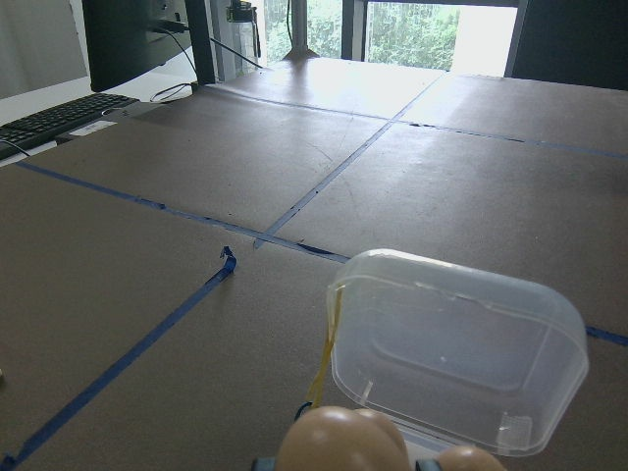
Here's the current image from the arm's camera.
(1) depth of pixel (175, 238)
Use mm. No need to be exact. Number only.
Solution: 459
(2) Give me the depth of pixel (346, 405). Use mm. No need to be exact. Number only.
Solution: 293
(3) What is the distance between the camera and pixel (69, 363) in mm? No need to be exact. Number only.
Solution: 321
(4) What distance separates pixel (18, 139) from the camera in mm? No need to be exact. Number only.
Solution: 897
